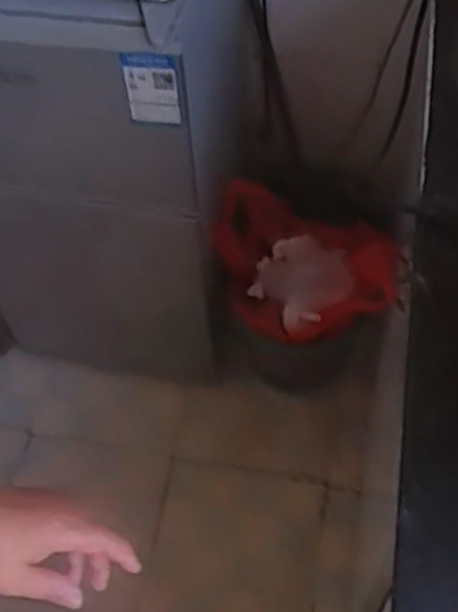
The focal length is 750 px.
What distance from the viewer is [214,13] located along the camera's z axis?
0.941 meters

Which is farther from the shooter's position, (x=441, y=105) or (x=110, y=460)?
(x=110, y=460)

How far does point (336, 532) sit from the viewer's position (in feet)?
4.376

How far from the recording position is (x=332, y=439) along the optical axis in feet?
4.522

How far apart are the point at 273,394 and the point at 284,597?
13.98 inches

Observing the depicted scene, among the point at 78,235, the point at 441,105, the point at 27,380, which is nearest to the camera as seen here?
the point at 441,105

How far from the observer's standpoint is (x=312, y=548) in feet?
4.392

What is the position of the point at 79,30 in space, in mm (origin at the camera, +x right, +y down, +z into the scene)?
(-176, -324, 863)

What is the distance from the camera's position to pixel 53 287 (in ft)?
4.448

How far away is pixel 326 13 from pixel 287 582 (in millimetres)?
1014

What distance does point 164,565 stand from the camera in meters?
1.291

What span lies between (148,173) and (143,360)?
0.534m

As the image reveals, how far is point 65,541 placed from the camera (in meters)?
0.498

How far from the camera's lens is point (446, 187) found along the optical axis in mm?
746

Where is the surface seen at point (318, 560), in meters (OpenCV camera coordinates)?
(0.156, 0.444, 1.324)

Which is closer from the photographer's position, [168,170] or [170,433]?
[168,170]

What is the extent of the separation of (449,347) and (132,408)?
3.051 feet

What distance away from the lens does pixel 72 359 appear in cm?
151.3

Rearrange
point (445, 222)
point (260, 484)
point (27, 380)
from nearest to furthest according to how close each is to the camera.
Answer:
point (445, 222)
point (260, 484)
point (27, 380)

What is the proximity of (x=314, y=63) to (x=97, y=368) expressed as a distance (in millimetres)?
735

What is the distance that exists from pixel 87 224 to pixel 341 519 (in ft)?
2.223

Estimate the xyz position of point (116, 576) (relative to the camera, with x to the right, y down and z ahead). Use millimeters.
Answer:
(-194, 462, 1289)
